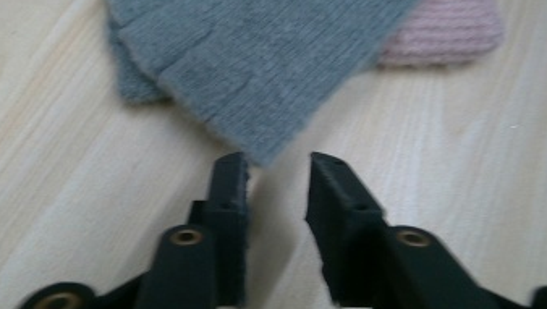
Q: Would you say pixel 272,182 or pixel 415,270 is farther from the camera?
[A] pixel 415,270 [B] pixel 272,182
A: B
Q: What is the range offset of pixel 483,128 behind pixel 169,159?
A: 2.6 centimeters
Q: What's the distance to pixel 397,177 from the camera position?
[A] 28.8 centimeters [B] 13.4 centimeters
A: B
